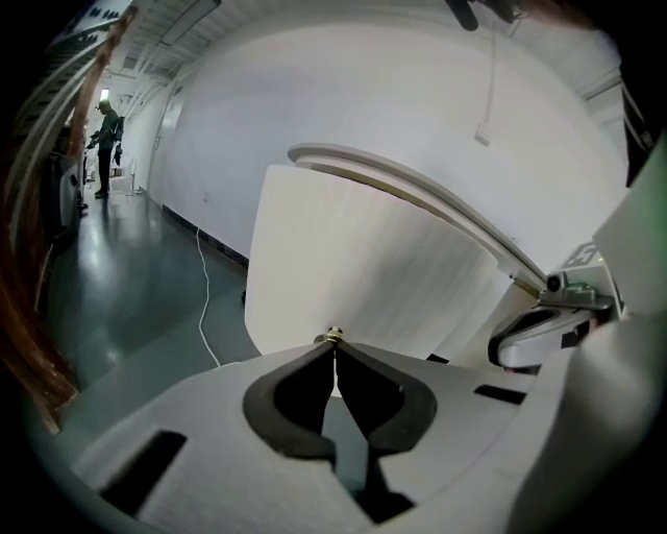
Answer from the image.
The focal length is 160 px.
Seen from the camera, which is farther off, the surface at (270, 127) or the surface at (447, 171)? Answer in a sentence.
I think the surface at (270, 127).
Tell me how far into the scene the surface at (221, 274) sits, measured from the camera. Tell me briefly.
96.5 cm from the camera.
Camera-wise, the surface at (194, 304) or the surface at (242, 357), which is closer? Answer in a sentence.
The surface at (242, 357) is closer.
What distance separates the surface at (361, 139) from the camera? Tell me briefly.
Around 68.4 cm.
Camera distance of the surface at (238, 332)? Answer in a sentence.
It's about 67.1 cm away.
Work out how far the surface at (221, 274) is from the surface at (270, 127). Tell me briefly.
approx 105.4 cm
